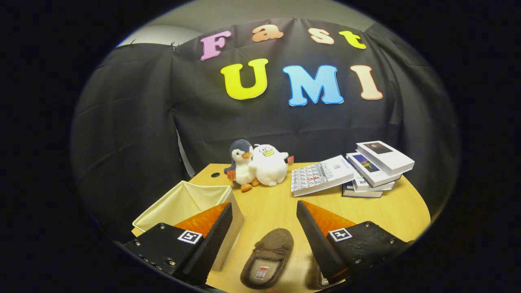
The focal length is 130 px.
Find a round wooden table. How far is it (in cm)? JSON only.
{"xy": [276, 207], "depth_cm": 43.5}
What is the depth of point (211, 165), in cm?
92.2
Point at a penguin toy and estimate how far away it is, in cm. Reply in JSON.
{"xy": [241, 164], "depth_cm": 55.5}
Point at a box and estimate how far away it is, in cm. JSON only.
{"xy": [191, 199], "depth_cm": 36.9}
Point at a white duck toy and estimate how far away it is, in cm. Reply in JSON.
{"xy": [268, 165], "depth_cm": 54.5}
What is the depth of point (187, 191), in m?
0.36
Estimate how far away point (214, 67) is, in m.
0.73
